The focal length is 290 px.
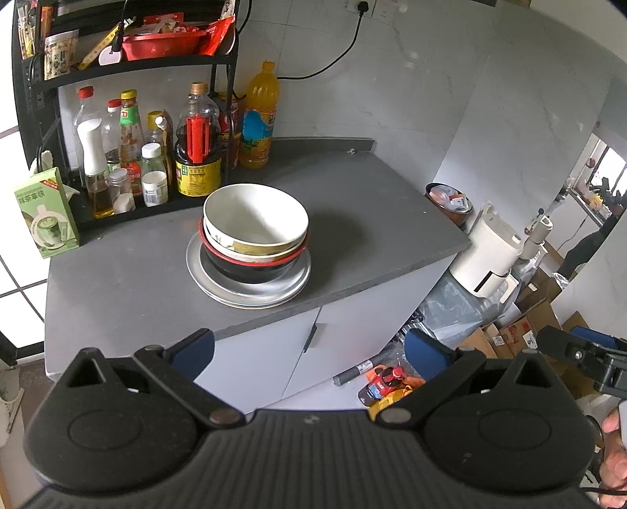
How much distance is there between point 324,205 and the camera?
2.192ft

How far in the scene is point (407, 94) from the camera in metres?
0.870

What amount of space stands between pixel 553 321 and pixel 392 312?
28.38 inches

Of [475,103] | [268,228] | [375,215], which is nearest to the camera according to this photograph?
[268,228]

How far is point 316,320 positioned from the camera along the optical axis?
57.2 centimetres

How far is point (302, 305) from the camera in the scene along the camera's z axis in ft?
1.573

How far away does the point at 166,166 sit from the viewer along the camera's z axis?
511mm

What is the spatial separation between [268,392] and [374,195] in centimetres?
66.1

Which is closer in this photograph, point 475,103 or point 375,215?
point 375,215

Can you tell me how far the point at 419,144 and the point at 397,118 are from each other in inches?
8.88

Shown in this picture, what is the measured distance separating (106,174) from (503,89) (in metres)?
1.396

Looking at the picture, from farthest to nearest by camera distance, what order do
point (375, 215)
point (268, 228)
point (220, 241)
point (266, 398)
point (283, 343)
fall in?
1. point (266, 398)
2. point (375, 215)
3. point (283, 343)
4. point (268, 228)
5. point (220, 241)

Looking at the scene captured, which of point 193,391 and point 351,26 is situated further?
point 351,26

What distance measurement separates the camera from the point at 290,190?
2.236 feet

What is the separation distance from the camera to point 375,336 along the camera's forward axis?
0.903 metres

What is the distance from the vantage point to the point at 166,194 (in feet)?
1.730

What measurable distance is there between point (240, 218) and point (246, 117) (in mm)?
319

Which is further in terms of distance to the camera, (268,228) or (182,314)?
(268,228)

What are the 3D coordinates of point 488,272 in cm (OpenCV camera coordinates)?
(59.0, 5.5, 83.3)

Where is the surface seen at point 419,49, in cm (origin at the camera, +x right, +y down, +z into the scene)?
(36.5, -69.3, 73.9)

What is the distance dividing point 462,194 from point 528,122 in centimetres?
45.1

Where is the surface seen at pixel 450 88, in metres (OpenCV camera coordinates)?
(0.567, -0.682, 0.933)

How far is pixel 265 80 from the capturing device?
22.34 inches
